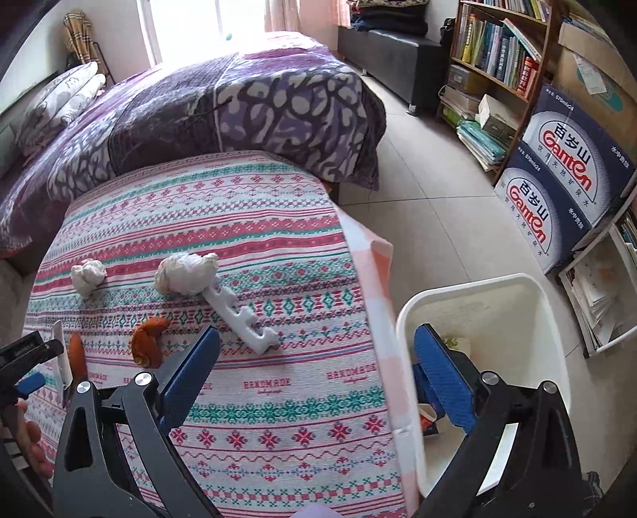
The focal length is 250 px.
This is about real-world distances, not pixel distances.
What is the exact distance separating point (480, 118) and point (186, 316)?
1011 mm

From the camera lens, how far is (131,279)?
23.2cm

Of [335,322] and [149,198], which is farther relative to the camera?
[149,198]

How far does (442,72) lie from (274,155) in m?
0.947

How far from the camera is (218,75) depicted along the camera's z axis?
1.311 ft

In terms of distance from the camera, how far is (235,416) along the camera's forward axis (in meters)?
0.165

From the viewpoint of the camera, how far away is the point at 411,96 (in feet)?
2.879

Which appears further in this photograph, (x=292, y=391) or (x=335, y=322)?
(x=335, y=322)

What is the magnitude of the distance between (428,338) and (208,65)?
80.0 centimetres

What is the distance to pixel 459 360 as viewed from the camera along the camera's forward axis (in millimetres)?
75

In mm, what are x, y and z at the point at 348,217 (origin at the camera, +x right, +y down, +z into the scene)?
(35, -51, 286)

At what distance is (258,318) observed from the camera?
207 millimetres

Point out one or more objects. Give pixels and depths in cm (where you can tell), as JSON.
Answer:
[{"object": "white bin", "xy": [518, 303], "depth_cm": 24.8}, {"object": "orange peel", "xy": [149, 339], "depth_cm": 18.1}, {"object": "purple cover", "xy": [239, 100], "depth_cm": 35.0}, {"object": "bookshelf", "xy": [498, 52]}]

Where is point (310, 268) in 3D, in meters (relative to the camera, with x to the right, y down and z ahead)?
(-0.007, 0.008, 0.233)

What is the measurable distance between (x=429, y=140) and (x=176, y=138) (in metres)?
0.913

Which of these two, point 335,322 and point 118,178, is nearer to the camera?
point 335,322

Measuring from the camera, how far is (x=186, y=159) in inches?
14.11

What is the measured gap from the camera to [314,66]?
1.239 ft
